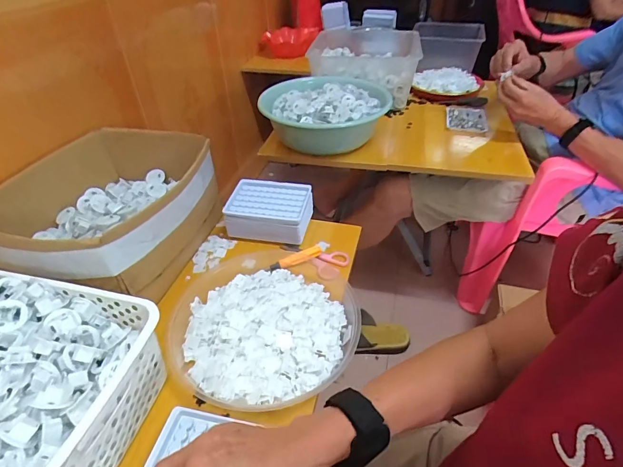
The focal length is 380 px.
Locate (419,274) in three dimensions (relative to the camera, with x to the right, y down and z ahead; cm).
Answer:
(35.0, 13.4, 122.3)

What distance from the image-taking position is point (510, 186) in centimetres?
87.0

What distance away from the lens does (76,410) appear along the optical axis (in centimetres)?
32.6

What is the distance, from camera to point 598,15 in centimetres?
161.4

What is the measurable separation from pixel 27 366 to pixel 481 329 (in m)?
0.421

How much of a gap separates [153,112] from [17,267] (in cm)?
71.1

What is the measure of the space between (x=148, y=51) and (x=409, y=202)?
0.771 metres

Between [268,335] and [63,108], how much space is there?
2.196ft

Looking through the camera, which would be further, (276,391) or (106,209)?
(106,209)

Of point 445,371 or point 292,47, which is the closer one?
point 445,371

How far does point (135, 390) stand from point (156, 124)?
35.52 inches

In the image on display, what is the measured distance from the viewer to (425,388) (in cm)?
33.1

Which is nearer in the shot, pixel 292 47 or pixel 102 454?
pixel 102 454

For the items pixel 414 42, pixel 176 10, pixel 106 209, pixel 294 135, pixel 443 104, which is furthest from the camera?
pixel 414 42

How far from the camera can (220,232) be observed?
0.661 m

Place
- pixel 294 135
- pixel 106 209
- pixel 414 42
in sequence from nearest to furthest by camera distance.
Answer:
pixel 106 209 < pixel 294 135 < pixel 414 42

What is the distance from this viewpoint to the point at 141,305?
1.296 ft

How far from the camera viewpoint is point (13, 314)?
0.394 metres

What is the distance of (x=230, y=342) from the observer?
464 millimetres

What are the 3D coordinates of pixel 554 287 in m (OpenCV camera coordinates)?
(0.178, 0.039, 0.275)

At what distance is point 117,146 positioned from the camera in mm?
647

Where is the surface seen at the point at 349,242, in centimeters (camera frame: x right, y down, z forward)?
(6.8, 1.7, 67.7)

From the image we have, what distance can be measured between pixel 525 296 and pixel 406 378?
0.792 metres
